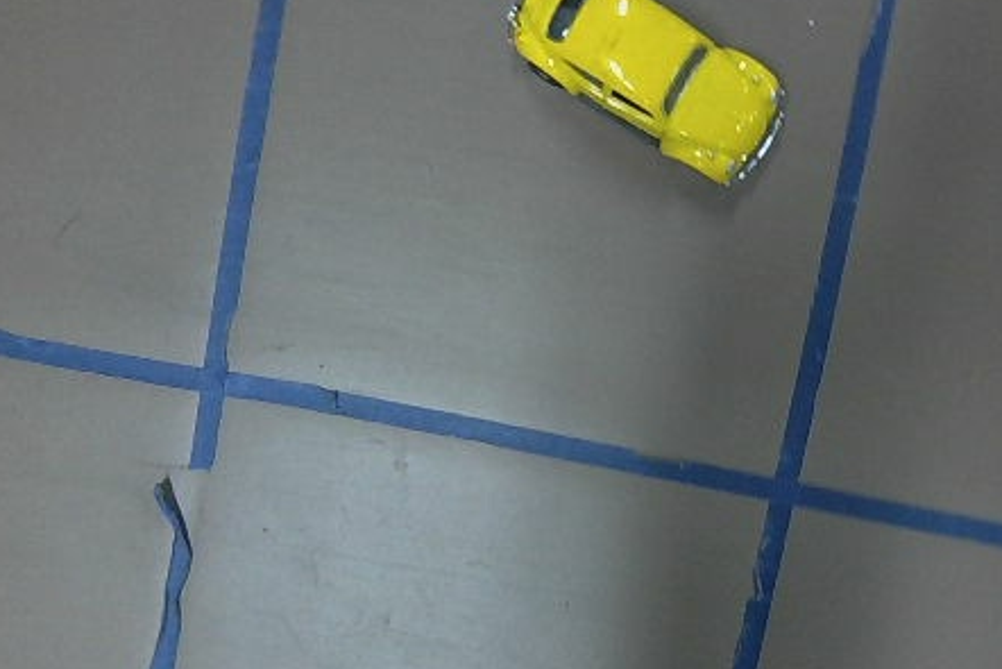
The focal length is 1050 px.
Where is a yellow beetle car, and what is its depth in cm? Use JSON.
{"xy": [592, 35], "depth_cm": 39.8}
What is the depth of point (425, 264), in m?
0.428
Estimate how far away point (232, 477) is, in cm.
43.3
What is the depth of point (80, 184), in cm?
42.5
